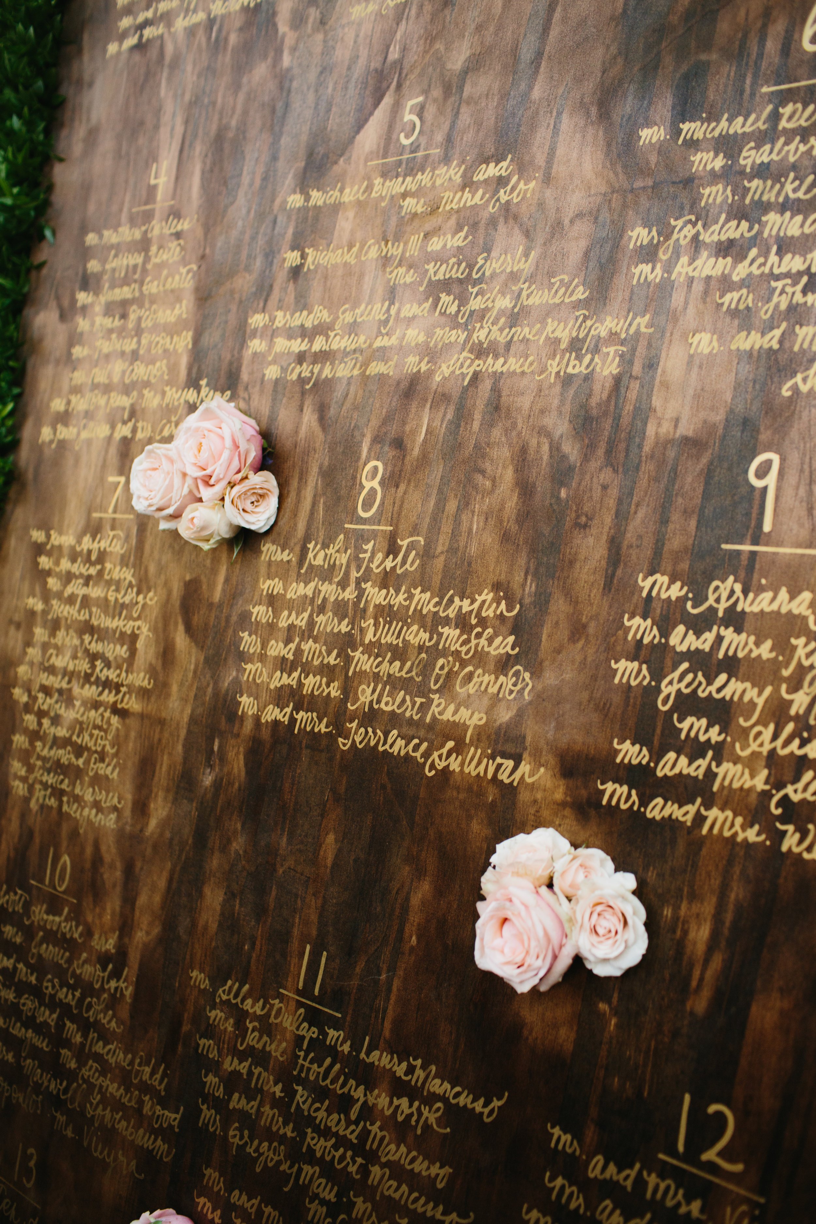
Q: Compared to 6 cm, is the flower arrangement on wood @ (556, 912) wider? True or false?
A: true
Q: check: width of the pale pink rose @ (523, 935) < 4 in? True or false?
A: true
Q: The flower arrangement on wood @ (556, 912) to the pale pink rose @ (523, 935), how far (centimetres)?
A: 2.6 cm
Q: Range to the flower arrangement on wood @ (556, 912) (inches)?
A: 21.9 in
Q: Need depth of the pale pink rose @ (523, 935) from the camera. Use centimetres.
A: 54.3 cm
